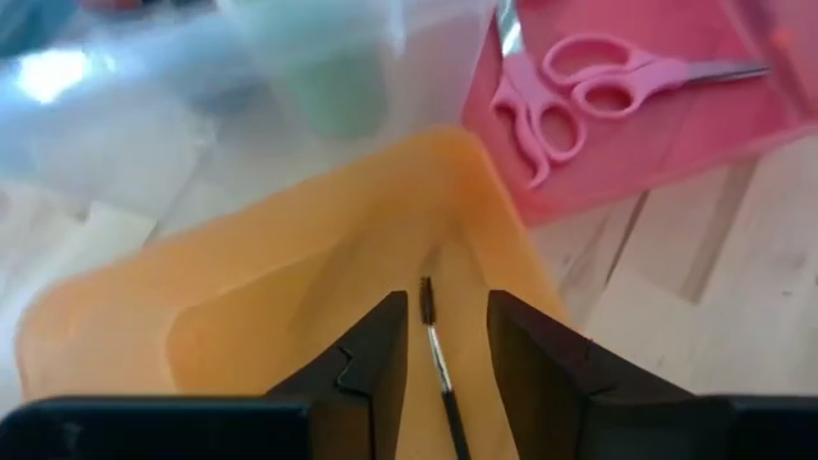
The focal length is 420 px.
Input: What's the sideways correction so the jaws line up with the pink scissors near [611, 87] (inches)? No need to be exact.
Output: 4 inches to the right
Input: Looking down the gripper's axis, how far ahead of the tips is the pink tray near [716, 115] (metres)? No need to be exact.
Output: 0.14 metres
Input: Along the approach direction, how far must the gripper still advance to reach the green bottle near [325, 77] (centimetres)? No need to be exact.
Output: 16 centimetres
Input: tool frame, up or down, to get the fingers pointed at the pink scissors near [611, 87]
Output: Up
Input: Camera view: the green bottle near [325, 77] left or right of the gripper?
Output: Left
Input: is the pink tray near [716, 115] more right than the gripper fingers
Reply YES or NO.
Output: YES
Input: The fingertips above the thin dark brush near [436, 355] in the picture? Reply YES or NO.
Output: YES
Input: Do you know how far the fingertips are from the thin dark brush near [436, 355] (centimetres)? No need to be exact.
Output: 10 centimetres
